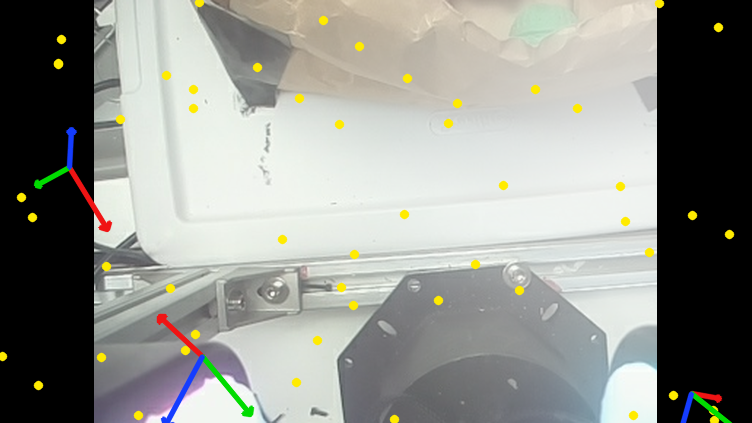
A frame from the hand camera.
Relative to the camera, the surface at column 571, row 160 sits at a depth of 267 mm.
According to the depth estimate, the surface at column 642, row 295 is 266 mm from the camera.
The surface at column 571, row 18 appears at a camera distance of 246 mm.
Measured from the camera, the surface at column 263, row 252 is 287 mm away.
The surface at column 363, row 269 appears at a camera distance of 286 mm.
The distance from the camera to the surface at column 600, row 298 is 268 mm.
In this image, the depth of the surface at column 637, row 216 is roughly 262 mm.
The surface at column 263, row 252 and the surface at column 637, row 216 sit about 217 mm from each other.
